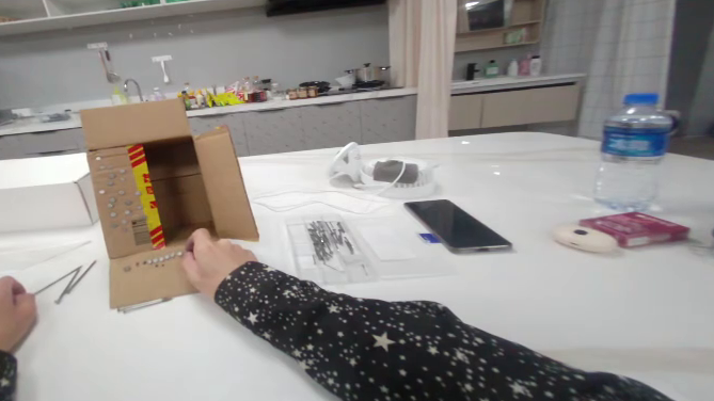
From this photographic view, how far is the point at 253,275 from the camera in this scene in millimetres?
386

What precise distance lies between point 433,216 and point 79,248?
0.606 metres

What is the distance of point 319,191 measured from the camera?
753 millimetres

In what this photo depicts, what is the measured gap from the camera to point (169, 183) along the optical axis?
1.897 feet

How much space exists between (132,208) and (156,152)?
0.173m

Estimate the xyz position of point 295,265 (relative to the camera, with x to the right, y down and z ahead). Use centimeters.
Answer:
(-8.5, 11.7, 49.5)

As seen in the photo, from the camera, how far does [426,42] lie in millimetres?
2155

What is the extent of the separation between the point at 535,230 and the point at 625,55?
287.3 centimetres

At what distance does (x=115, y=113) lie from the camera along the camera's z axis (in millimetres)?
367

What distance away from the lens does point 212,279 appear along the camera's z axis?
39.3 cm

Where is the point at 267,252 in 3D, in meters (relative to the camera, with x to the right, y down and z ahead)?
(-0.131, 0.104, 0.521)

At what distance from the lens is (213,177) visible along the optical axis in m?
0.422

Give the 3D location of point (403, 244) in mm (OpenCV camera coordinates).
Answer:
(58, 80, 563)

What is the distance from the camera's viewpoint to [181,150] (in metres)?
0.538

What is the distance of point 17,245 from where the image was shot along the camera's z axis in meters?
0.516
